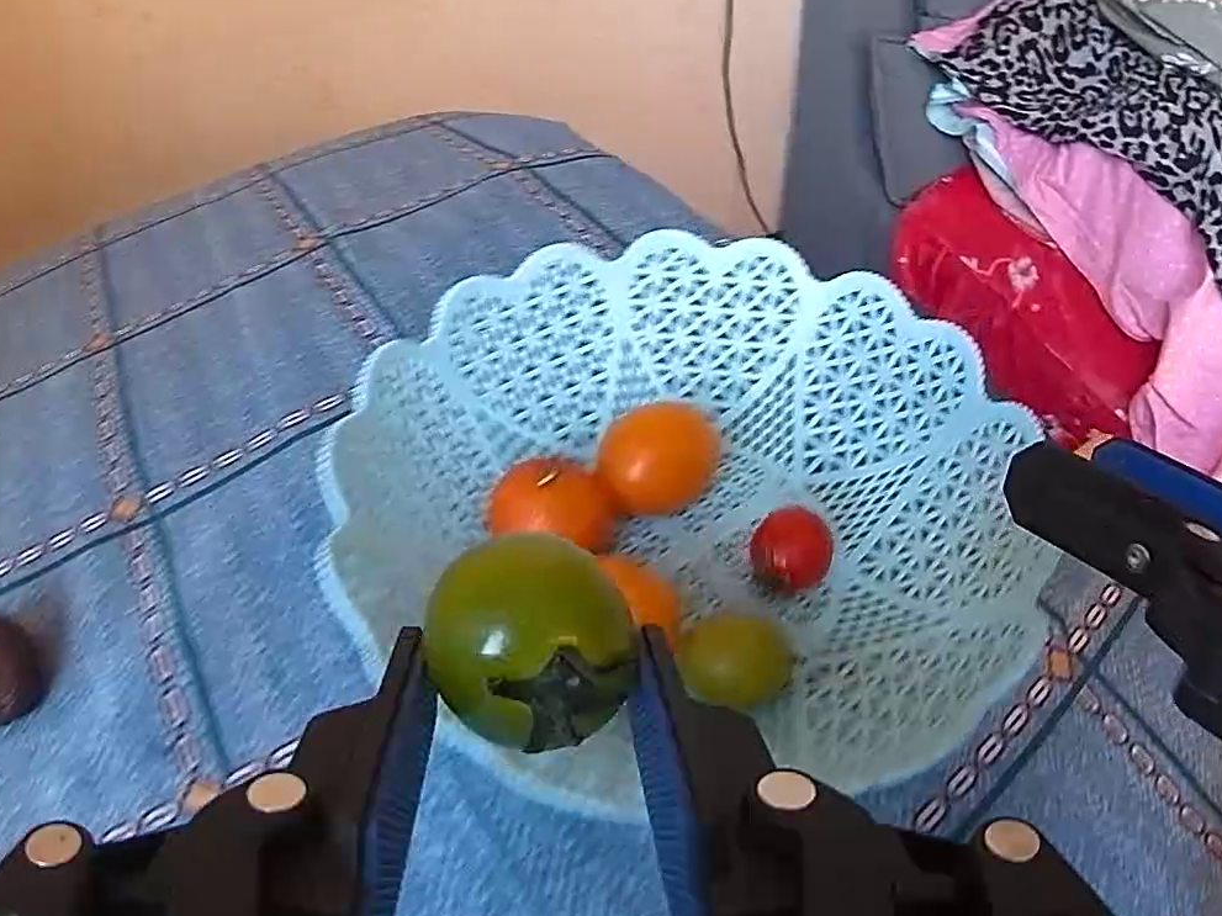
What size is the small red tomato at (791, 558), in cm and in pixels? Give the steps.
Real span ≈ 2.8 cm
Edges: (791, 504), (791, 594)
Span in pixels = 594 - 504 = 90 px
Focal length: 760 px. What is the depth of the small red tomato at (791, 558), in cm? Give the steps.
Distance = focal length * real span / span in pixels = 760 * 2.8 / 90 = 23.6 cm
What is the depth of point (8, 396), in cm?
32.5
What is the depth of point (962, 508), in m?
0.217
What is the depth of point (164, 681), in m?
0.223
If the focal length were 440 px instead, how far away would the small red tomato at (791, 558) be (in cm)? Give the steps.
Distance = focal length * real span / span in pixels = 440 * 2.8 / 90 = 13.7 cm
